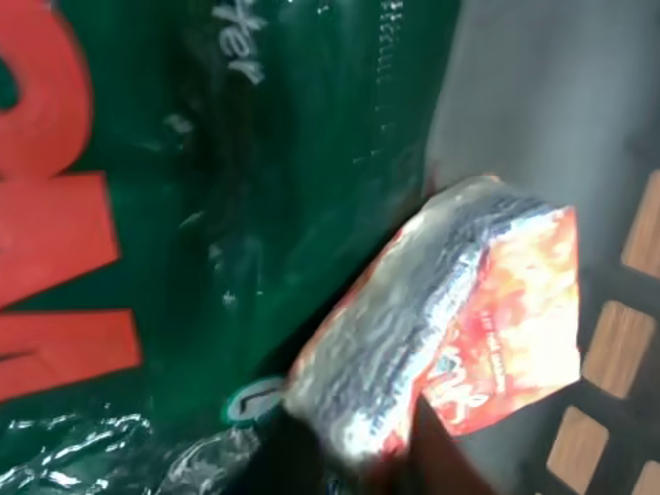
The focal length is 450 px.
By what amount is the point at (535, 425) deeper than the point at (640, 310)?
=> 1.1 in
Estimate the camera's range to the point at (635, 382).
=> 4.7 in
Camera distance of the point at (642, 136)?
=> 4.1 in
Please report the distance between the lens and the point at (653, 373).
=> 4.6 in
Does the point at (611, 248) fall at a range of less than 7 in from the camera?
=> yes
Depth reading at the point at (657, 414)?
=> 4.5 in
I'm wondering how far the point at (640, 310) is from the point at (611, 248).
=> 0.7 in
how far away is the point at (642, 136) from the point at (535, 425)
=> 3.8 in
